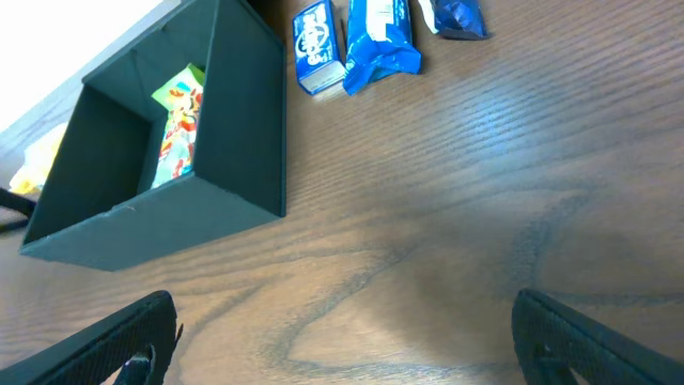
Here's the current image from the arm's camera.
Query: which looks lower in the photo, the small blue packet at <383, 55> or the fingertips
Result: In the photo, the fingertips appear lower than the small blue packet at <383, 55>.
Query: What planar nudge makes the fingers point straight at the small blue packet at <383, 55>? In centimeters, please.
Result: Jog 2.8 centimetres to the right and 5.8 centimetres up.
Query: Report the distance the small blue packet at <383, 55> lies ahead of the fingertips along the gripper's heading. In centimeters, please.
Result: It's 17.0 centimetres.
